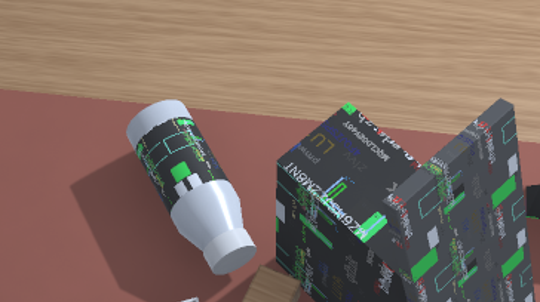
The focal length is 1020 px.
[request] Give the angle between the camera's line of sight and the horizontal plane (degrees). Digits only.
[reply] 61
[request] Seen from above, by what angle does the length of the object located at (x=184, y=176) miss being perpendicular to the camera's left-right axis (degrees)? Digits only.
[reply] 28
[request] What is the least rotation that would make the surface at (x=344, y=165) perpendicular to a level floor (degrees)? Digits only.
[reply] 90
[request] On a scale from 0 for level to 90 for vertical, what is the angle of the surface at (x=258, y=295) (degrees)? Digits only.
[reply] 0
